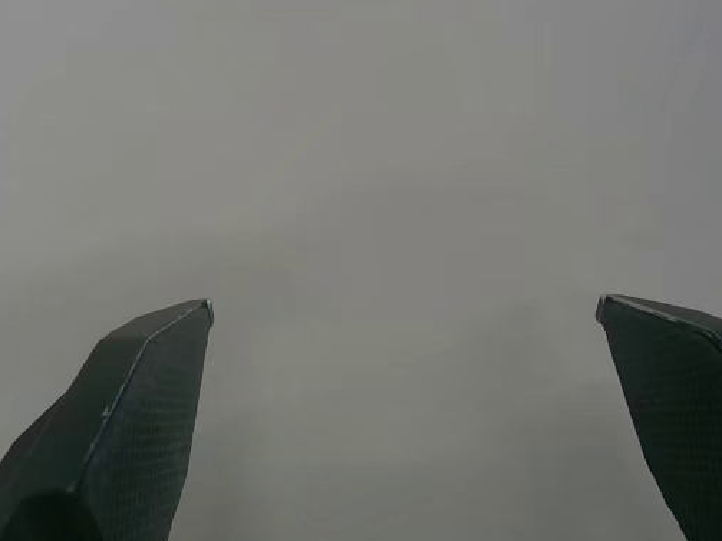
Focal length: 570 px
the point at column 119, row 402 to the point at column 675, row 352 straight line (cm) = 7
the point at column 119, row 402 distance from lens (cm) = 6
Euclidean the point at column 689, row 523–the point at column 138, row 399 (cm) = 7
